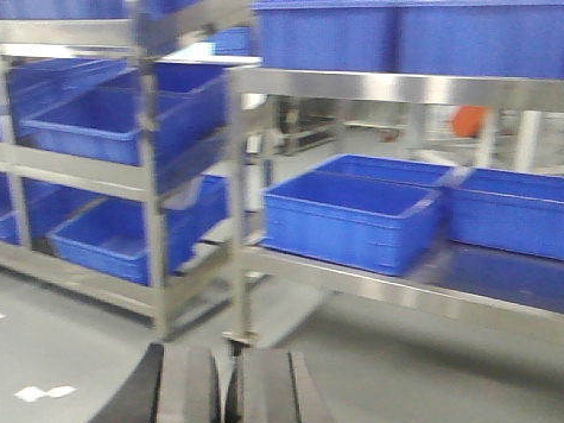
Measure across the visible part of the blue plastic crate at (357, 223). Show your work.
Physical size ≈ 48.1 cm
Edges: (265, 209), (435, 235)
Size in pixels = √((435 − 265)² + (235 − 209)²) = 172 px
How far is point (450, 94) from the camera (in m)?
1.25
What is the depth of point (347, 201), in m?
1.85
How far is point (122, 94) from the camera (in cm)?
215.8
